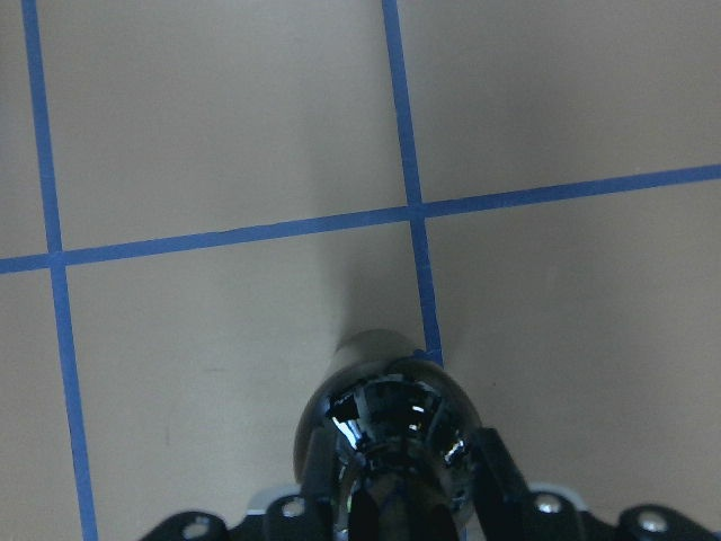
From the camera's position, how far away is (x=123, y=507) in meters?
0.34

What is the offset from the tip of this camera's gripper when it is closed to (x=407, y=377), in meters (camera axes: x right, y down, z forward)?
(0.003, -0.020, 0.025)

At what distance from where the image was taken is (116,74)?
34.6cm

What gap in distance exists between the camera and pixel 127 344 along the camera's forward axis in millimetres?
343

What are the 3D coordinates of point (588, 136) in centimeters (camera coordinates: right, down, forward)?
(14.8, -8.8, 34.5)

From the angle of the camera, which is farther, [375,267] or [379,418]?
[375,267]

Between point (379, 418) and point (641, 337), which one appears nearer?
point (379, 418)

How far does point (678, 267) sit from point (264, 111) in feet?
0.96

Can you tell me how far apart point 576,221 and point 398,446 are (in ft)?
0.79

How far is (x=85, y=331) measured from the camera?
0.34 meters

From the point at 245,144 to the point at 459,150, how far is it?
0.14 m

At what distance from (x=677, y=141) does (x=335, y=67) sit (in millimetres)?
232

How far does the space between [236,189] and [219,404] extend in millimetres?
141

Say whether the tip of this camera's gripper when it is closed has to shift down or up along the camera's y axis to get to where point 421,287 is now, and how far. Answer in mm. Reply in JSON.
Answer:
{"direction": "up", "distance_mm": 46}

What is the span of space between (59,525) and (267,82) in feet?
1.06

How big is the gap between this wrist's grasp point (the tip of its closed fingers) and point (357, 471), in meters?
0.02

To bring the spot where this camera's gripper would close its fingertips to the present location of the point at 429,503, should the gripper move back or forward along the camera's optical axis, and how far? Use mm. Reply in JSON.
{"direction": "back", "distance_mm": 30}

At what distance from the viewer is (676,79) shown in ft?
1.13

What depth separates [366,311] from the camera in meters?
0.34

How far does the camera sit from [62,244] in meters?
0.34

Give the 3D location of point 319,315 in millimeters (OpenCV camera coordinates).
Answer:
(-30, 30, 343)

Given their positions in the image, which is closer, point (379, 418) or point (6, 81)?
point (379, 418)

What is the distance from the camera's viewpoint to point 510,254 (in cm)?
34.4

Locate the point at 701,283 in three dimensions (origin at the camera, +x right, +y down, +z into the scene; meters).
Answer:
(0.222, 0.009, 0.343)

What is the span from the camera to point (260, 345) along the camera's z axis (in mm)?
343
